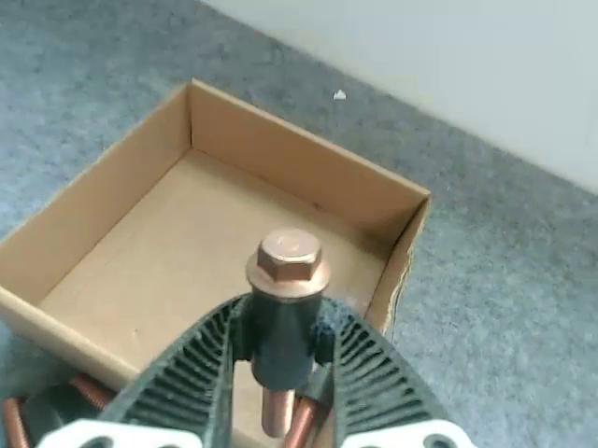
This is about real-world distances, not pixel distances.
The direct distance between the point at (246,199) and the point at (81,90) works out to 15.1 centimetres.
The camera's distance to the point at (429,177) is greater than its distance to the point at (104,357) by 16.2 centimetres.
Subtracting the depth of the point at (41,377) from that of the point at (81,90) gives 11.0 centimetres.
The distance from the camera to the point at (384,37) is 33.3 centimetres.
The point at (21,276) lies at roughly 18.8 centimetres from the camera.
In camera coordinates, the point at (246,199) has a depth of 27.0 centimetres.
